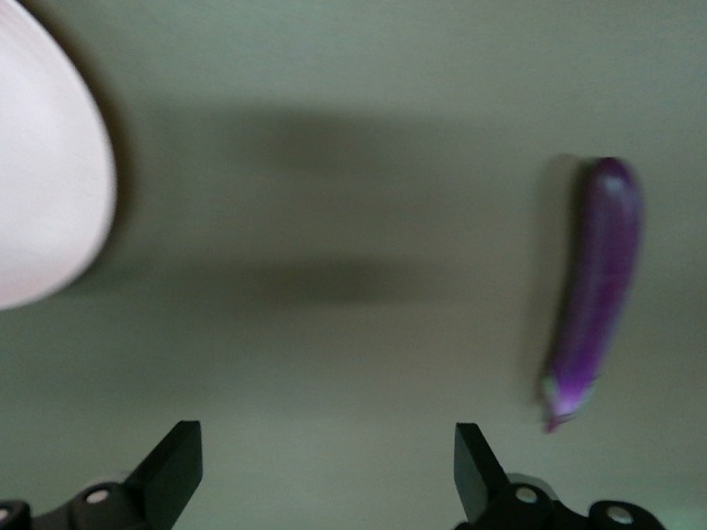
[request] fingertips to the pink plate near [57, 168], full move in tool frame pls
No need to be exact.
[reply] Left 17 cm / up 11 cm / forward 10 cm.
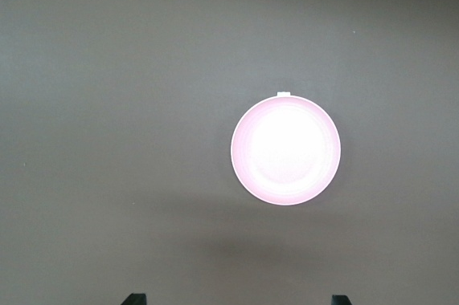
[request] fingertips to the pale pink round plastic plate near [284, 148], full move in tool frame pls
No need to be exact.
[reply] Right 6 cm / up 9 cm / forward 42 cm.
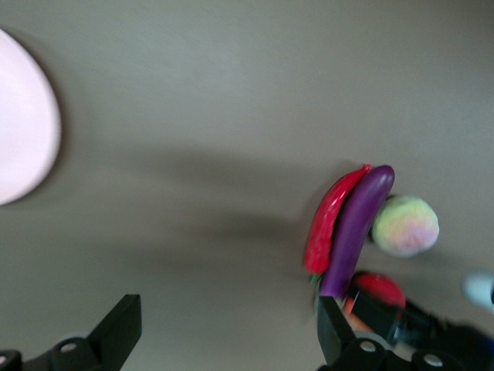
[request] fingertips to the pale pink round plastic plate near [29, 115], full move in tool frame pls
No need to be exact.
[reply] Left 22 cm / up 13 cm / forward 16 cm.
